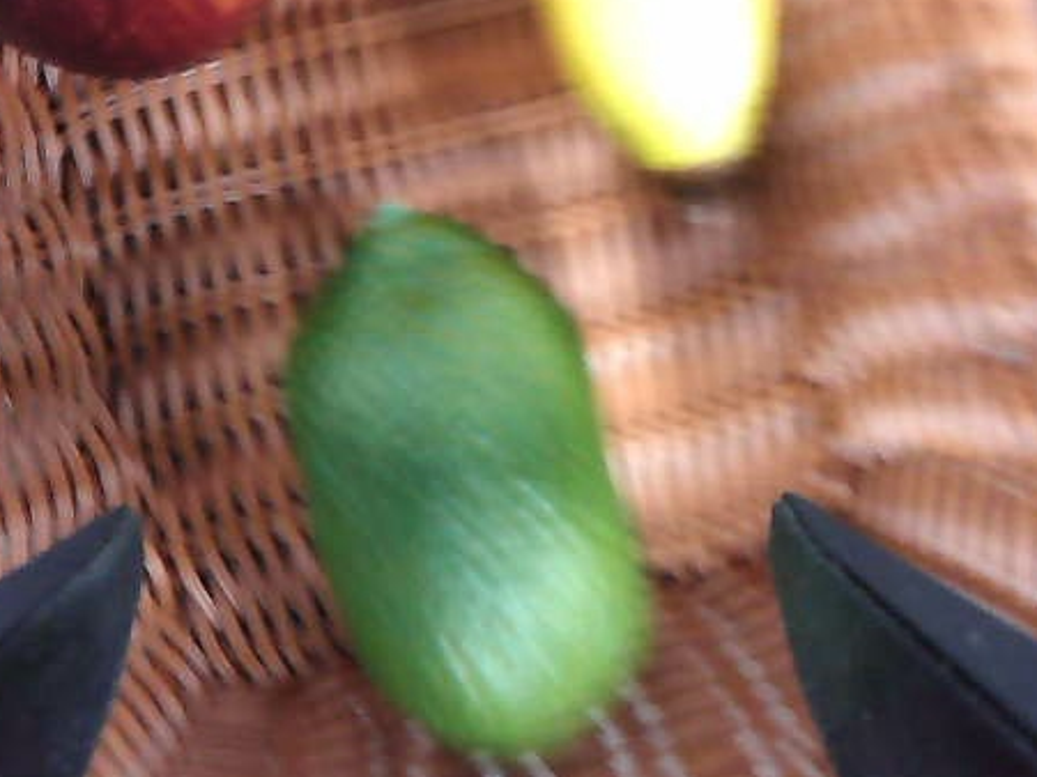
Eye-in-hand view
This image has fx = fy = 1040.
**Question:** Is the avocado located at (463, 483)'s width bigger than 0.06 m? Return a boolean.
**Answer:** False

